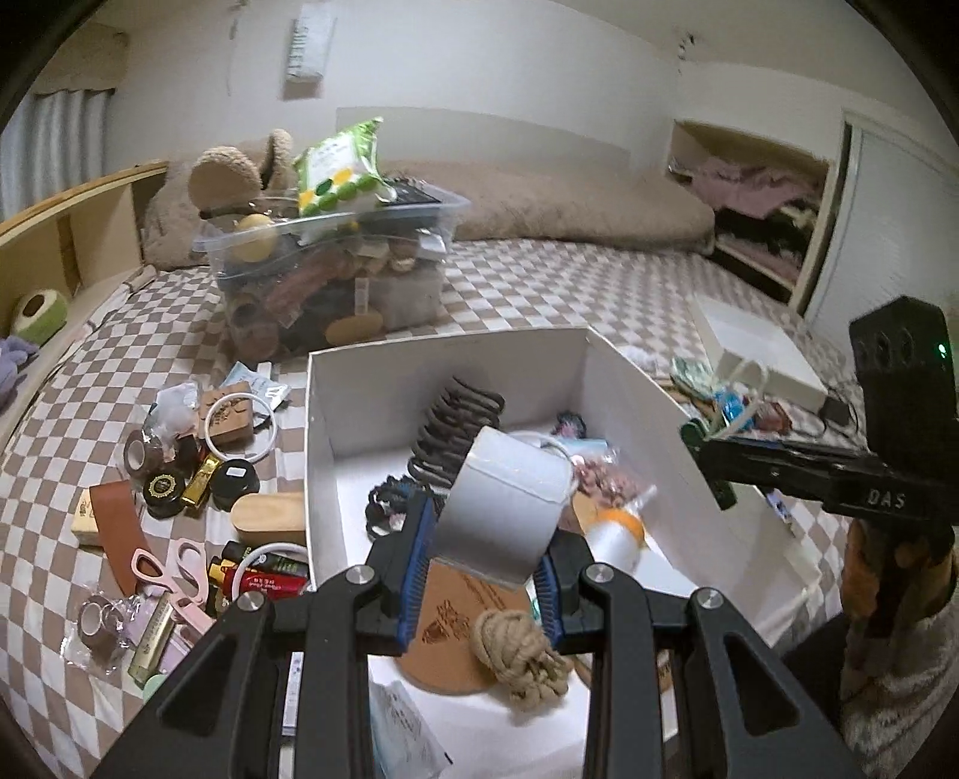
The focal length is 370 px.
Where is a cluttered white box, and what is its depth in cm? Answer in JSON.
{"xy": [444, 372], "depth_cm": 32.3}
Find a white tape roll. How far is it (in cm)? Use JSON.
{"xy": [504, 510], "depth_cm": 9.0}
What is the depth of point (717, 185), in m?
1.052
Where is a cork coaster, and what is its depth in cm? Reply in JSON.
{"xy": [462, 624], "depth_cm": 20.7}
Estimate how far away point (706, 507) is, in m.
0.234
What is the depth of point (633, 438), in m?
0.312
